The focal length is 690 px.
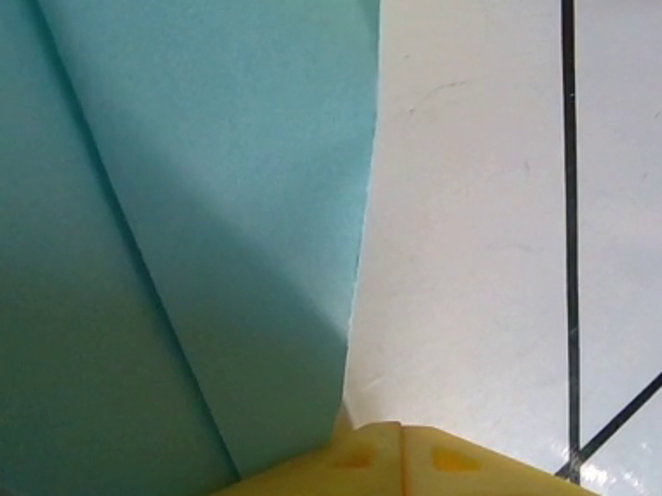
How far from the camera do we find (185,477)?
0.252 ft

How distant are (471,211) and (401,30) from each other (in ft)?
0.10

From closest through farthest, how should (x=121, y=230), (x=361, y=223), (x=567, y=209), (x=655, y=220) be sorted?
(x=121, y=230)
(x=361, y=223)
(x=567, y=209)
(x=655, y=220)

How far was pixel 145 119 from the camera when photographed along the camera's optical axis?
0.07 metres

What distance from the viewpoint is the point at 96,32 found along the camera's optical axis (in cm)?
6.1

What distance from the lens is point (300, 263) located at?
3.21 inches

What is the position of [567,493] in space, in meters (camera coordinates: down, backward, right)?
(0.026, -0.072, 0.025)

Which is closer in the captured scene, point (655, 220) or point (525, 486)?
point (525, 486)

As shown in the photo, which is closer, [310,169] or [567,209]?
[310,169]

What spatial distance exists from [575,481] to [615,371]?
0.95 inches

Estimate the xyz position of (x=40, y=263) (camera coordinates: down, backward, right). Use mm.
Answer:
(1, -63, -25)

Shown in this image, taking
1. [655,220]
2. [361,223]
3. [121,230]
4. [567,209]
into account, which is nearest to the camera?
[121,230]

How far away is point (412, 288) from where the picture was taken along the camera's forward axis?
96 millimetres

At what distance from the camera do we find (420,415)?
10.2cm

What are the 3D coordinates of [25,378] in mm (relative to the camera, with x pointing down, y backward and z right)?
(12, -64, -27)

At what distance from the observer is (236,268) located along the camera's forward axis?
7.6cm

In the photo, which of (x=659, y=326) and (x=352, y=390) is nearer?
(x=352, y=390)

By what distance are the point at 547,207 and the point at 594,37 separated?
31 millimetres

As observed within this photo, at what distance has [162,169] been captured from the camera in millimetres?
68

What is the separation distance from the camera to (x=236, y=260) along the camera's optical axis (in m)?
0.08

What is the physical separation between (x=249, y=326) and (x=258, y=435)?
13mm

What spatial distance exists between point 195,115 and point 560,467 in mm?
104
